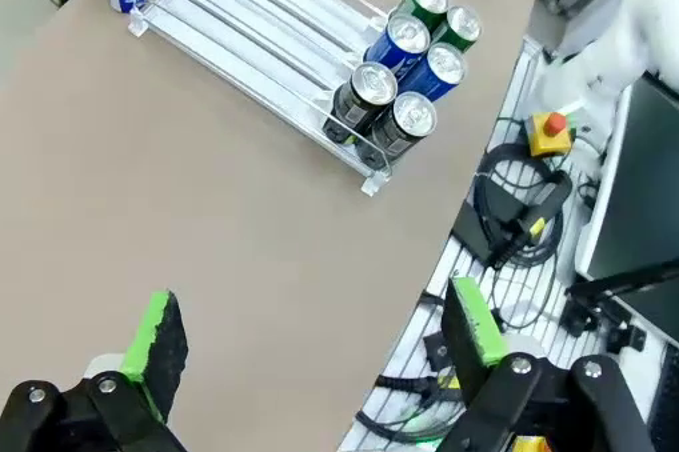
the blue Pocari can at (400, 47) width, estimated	4.9 cm
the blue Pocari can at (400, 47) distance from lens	50.6 cm
